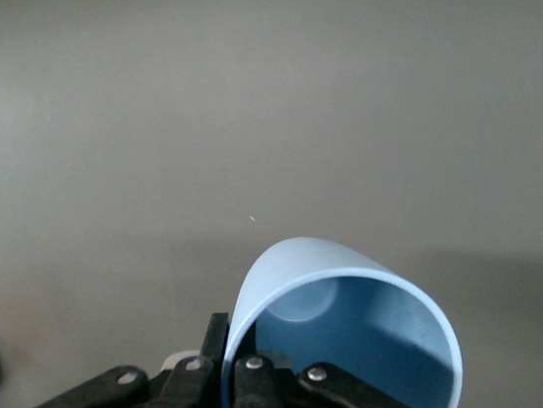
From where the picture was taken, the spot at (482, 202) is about 14.7 in away.
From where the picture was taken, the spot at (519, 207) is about 14.3 in away.
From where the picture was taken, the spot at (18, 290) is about 27.0 in away.
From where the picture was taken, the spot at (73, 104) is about 22.2 in away.
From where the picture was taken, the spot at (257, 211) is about 18.5 in away.
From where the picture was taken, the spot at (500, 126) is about 14.2 in away.
